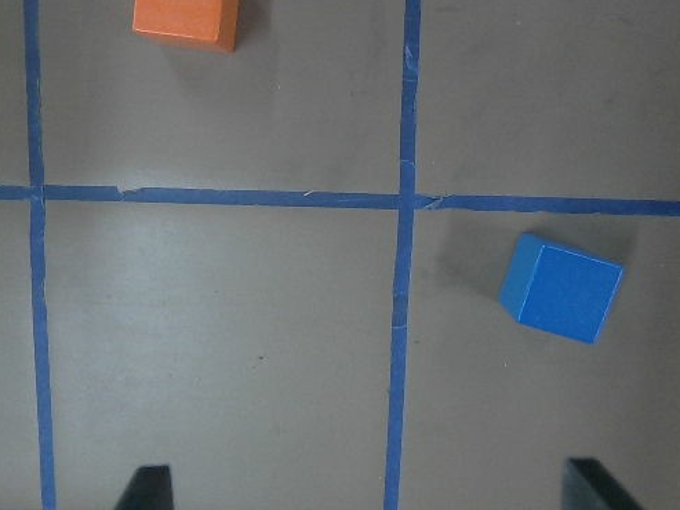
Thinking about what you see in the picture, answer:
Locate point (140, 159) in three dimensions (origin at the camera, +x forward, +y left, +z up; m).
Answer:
(0.415, 0.132, 0.063)

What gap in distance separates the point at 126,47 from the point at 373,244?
0.20 meters

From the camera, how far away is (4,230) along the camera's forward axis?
426mm

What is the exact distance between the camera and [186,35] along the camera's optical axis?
0.36 meters

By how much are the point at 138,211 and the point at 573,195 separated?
0.28 m

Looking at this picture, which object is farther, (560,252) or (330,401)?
(330,401)

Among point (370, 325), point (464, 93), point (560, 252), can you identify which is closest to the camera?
point (560, 252)

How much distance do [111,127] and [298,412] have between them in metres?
0.23

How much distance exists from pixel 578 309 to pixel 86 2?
359mm

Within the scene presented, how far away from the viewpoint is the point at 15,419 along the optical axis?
0.45 metres

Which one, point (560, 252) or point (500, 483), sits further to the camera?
point (500, 483)

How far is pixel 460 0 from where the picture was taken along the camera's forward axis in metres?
0.39

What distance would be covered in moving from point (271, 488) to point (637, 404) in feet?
0.85

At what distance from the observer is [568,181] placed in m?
0.41

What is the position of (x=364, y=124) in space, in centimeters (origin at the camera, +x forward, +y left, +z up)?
(40.9, -1.6, 8.4)

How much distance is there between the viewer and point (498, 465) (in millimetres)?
448

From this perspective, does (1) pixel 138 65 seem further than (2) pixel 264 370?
No

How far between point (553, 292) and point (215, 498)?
0.27 m

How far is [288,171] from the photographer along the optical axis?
415 mm

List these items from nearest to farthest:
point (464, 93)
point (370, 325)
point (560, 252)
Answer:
1. point (560, 252)
2. point (464, 93)
3. point (370, 325)

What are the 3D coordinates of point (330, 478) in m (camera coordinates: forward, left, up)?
(0.452, 0.007, -0.158)

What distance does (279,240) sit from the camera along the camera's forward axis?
423mm

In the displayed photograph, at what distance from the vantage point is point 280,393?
44.2 centimetres
